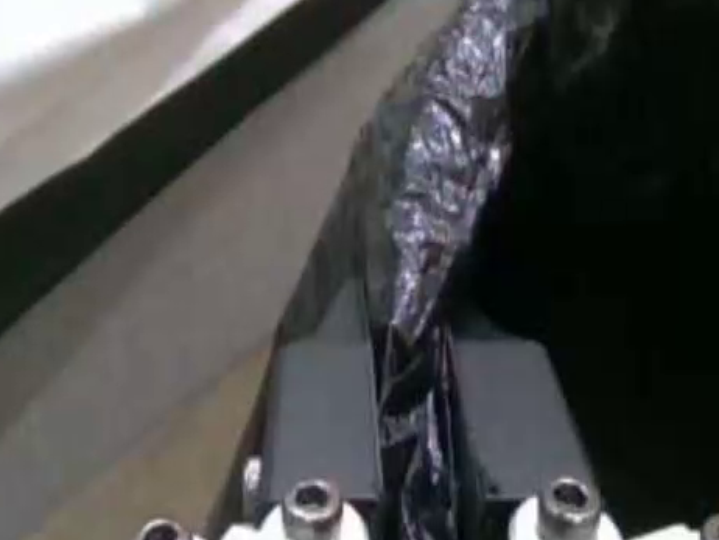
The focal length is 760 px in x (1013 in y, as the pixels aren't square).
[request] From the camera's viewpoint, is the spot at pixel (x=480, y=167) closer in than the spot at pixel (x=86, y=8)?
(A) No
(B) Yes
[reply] B
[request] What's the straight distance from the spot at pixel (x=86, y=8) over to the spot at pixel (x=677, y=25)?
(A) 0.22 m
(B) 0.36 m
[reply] A
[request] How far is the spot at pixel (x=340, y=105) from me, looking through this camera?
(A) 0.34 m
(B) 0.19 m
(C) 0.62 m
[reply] C
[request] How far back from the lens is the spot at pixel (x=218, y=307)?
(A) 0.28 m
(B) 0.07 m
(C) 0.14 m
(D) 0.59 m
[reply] D
